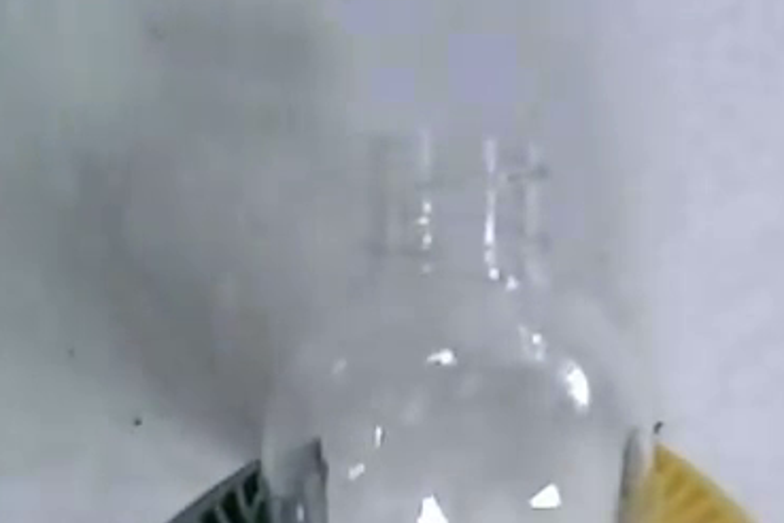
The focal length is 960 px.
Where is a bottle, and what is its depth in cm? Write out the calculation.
Pixel: (453, 441)
Edge pixels: (264, 459), (646, 459)
Apparent span = 646 - 264 = 382 px
Actual span ≈ 5.7 cm
Distance = focal length * actual span / apparent span = 960 * 5.7 / 382 = 14.3 cm
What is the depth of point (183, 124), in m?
0.117
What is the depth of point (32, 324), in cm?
11.9
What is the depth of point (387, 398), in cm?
13.3
